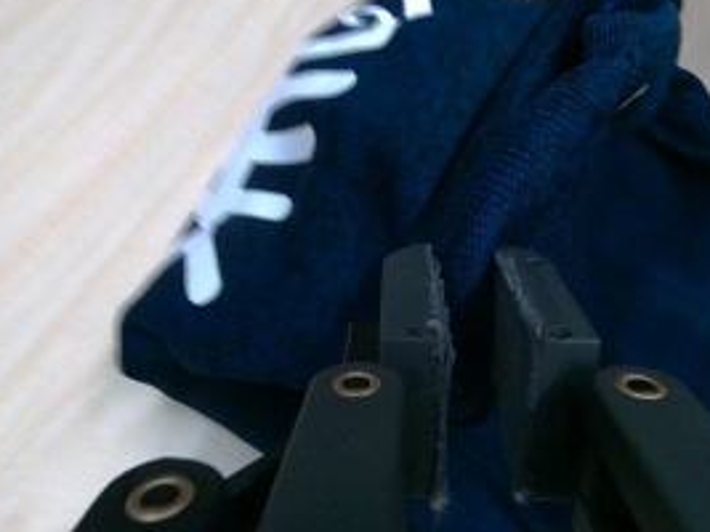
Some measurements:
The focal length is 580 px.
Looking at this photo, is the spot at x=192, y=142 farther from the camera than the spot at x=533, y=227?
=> yes
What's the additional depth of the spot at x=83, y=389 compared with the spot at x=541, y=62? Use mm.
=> 57 mm
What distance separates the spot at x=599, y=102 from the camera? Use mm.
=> 117 mm
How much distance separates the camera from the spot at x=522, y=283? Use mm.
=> 86 mm
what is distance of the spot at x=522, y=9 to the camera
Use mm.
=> 167 mm
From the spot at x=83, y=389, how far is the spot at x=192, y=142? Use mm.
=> 104 mm
